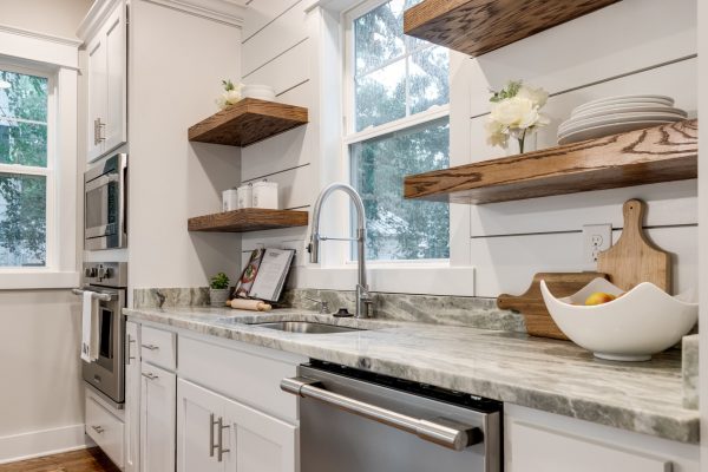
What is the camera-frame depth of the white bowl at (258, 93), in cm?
260.9
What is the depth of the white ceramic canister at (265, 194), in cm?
262.1
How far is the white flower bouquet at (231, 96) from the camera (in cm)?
266.0
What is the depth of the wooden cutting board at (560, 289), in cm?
150.5
